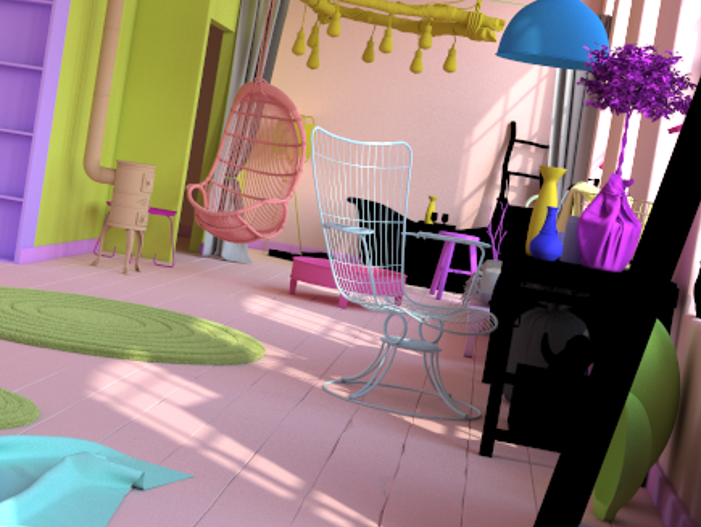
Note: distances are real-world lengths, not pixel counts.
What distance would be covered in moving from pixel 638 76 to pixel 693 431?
150 cm

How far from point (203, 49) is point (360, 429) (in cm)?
661

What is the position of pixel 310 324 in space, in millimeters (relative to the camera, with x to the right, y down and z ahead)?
(-266, 397, 9332)

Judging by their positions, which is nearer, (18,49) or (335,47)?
(18,49)

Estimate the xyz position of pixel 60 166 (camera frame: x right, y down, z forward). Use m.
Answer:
(-2.18, -0.73, 10.59)

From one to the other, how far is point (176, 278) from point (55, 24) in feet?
7.17

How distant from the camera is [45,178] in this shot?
1028 centimetres

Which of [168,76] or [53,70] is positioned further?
[168,76]

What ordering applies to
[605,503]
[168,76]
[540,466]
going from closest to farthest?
[605,503]
[540,466]
[168,76]

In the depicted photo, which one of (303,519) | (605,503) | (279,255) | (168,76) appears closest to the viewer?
(303,519)

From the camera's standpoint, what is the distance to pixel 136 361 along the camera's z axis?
22.0ft

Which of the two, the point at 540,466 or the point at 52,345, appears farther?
the point at 52,345

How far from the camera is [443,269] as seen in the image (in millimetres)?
12841

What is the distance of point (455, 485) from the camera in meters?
5.24

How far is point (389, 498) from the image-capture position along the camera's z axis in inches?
191

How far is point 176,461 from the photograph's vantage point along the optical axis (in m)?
4.81

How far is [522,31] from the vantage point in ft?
21.8

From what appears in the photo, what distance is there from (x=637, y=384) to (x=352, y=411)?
1.54m

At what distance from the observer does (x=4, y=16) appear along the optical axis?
10.1 m

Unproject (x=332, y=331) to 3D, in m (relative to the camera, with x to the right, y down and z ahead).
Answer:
(-0.12, 0.43, 9.21)

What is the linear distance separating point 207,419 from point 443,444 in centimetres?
102

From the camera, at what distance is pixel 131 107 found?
1204 centimetres

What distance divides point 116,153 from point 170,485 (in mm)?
7915
